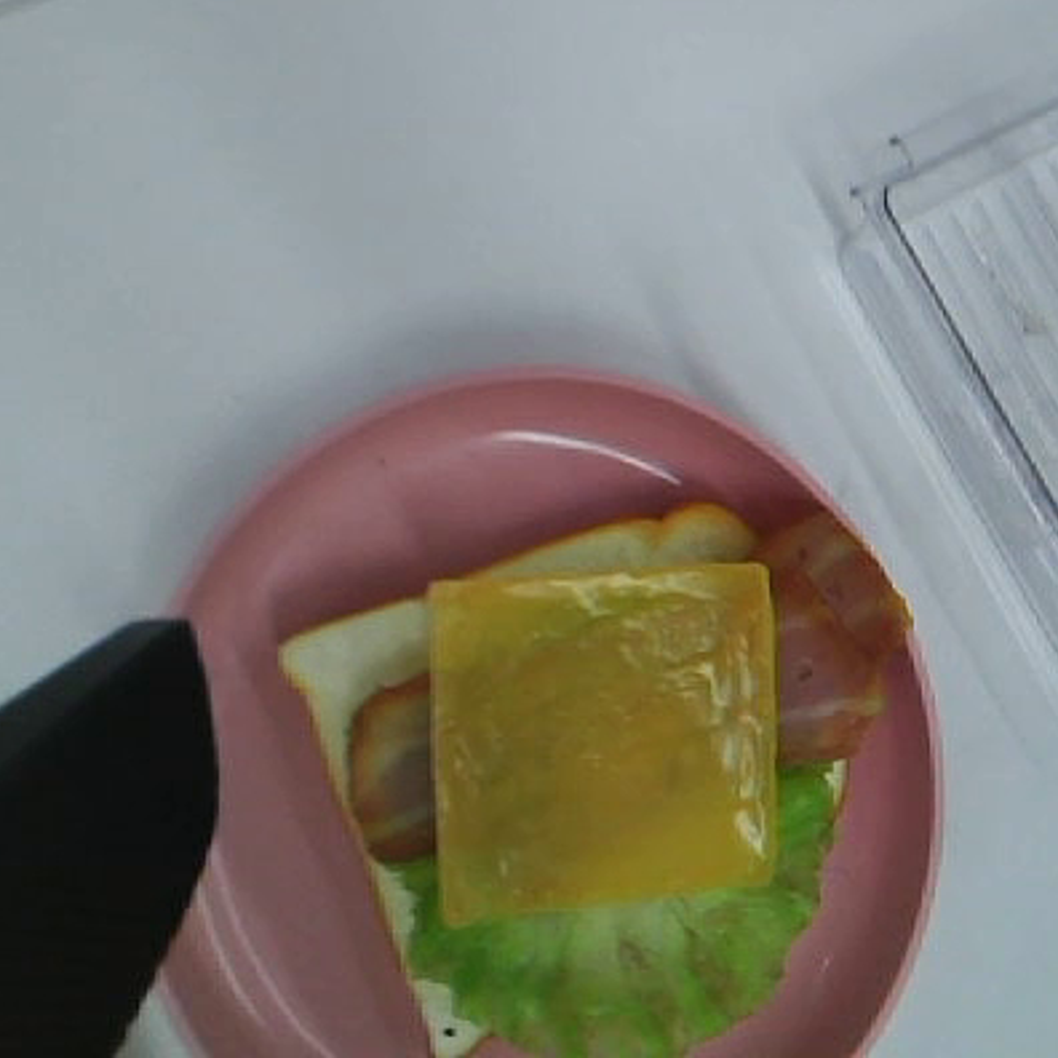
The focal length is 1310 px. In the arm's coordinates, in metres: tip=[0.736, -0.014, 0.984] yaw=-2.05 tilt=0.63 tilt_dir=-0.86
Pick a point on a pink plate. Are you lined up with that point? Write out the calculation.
Pink plate: at (466, 471)
Spot straight below the gripper: (444, 660)
Error right in the image ≈ 0.005 m
Error up in the image ≈ 0.050 m
Image right, in the arm's axes = (cos(yaw), sin(yaw)) = (cos(-2.05), sin(-2.05)) = (-0.461, -0.887)
Image up, in the arm's axes = (-sin(yaw), cos(yaw)) = (0.887, -0.461)
Move = error right · image right + error up · image up = 0.005 · (-0.461, -0.887) + 0.050 · (0.887, -0.461) = (0.042, -0.027) m
Goal = tip + move = (0.736, -0.014) + (0.042, -0.027) = (0.778, -0.041) m
Distance to move = √(0.042² + (-0.027)²) = 0.050 m
Lined up (within 0.02 m)? 0.050 ≥ 0.02, so no
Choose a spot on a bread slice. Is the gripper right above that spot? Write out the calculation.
Bread slice: at (345, 658)
Spot straight below the gripper: (444, 660)
Error right in the image ≈ -0.024 m
Error up in the image ≈ 0.000 m
Image right, in the arm's axes = (cos(yaw), sin(yaw)) = (cos(-2.05), sin(-2.05)) = (-0.461, -0.887)
Image up, in the arm's axes = (-sin(yaw), cos(yaw)) = (0.887, -0.461)
Move = error right · image right + error up · image up = -0.024 · (-0.461, -0.887) + 0.000 · (0.887, -0.461) = (0.011, 0.021) m
Goal = tip + move = (0.736, -0.014) + (0.011, 0.021) = (0.747, 0.007) m
Distance to move = √(0.011² + 0.021²) = 0.024 m
Lined up (within 0.02 m)? 0.024 ≥ 0.02, so no
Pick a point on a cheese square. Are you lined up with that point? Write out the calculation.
Cheese square: at (602, 698)
Spot straight below the gripper: (444, 660)
Error right in the image ≈ 0.039 m
Error up in the image ≈ -0.009 m
Image right, in the arm's axes = (cos(yaw), sin(yaw)) = (cos(-2.05), sin(-2.05)) = (-0.461, -0.887)
Image up, in the arm's axes = (-sin(yaw), cos(yaw)) = (0.887, -0.461)
Move = error right · image right + error up · image up = 0.039 · (-0.461, -0.887) + (-0.009) · (0.887, -0.461) = (-0.026, -0.030) m
Goal = tip + move = (0.736, -0.014) + (-0.026, -0.030) = (0.710, -0.044) m
Distance to move = √((-0.026)² + (-0.030)²) = 0.040 m
Lined up (within 0.02 m)? 0.040 ≥ 0.02, so no
